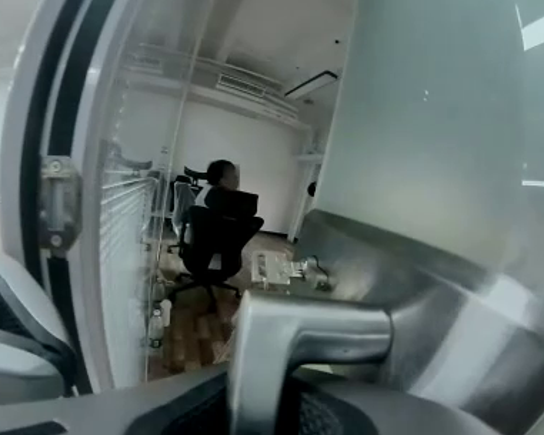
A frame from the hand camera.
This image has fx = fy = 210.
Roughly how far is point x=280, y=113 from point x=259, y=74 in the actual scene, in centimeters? 101.2
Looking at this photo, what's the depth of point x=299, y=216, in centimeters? 560.8
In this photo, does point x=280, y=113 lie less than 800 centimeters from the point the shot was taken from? yep
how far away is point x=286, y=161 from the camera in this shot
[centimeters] 561.1
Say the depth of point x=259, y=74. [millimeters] 4179
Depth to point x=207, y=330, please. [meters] 1.439
